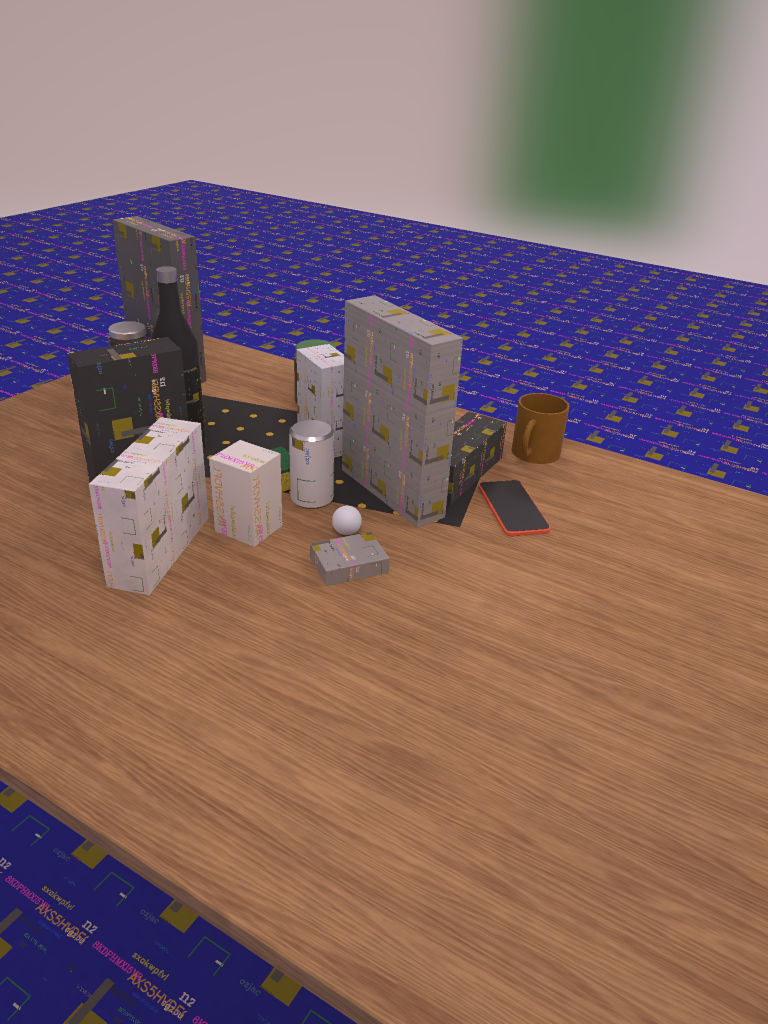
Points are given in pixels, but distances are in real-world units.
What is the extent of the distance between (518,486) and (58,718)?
0.764 metres

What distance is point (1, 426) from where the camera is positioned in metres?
1.422

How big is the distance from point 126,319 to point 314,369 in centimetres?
56.5

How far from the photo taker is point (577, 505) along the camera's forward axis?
1.282m

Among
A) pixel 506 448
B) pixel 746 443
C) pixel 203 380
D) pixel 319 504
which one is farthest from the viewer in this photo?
pixel 746 443

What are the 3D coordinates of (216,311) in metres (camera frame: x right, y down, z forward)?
(-0.866, -1.036, 4.189)

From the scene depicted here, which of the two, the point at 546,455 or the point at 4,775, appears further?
the point at 546,455

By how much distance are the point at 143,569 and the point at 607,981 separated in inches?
26.85

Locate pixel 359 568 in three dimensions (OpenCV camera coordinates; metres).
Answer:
(-0.033, 0.076, 1.085)

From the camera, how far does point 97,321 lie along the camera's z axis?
398.9cm

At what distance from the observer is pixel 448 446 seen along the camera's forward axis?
1163 millimetres

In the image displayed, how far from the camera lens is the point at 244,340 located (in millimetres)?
3860

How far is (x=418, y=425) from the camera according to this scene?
3.701 ft

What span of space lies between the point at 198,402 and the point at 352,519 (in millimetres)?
368

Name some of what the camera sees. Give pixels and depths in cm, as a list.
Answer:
- phone (514, 508): 125.1 cm
- ball (346, 520): 115.6 cm

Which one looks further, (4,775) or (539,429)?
(539,429)

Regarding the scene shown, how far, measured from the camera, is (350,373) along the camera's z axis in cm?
123.5

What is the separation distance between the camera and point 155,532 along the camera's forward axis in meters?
1.035
